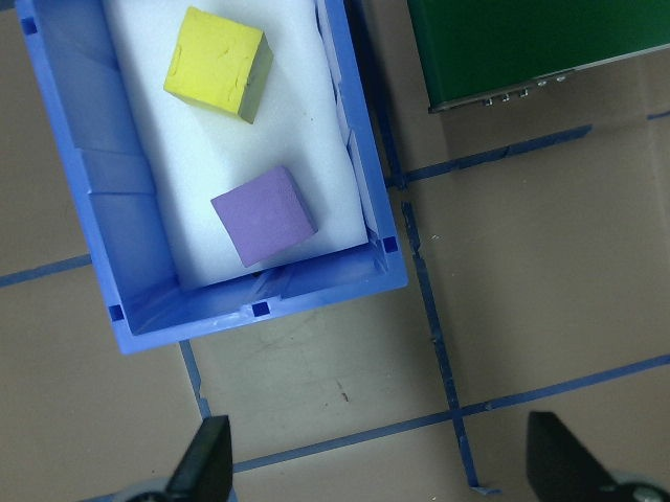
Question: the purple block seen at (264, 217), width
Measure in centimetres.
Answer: Somewhere near 6.1cm.

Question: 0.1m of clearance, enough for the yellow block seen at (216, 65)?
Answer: Yes.

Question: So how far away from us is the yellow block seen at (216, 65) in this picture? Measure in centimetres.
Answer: Looks like 34.9cm.

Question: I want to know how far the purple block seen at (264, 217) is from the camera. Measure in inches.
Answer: That's 14.4in.

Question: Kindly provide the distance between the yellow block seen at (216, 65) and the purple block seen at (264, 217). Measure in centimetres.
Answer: Roughly 11.4cm in a straight line.

